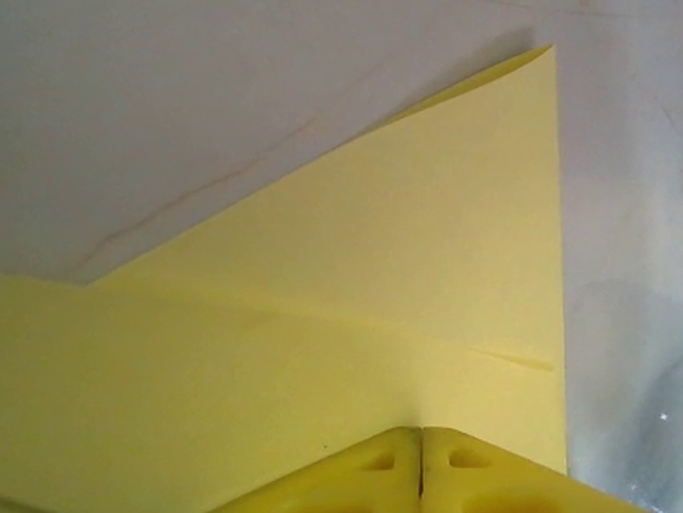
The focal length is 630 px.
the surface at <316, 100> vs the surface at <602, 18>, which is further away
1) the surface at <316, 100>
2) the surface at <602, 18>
2

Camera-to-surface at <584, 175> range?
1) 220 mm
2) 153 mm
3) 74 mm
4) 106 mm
4

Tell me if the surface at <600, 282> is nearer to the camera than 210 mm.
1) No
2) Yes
2

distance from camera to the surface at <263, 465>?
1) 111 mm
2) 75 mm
2

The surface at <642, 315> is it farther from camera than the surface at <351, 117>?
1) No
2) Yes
2

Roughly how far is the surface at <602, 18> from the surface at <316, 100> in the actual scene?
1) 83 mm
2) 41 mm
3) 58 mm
3

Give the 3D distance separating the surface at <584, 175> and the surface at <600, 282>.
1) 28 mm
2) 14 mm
1

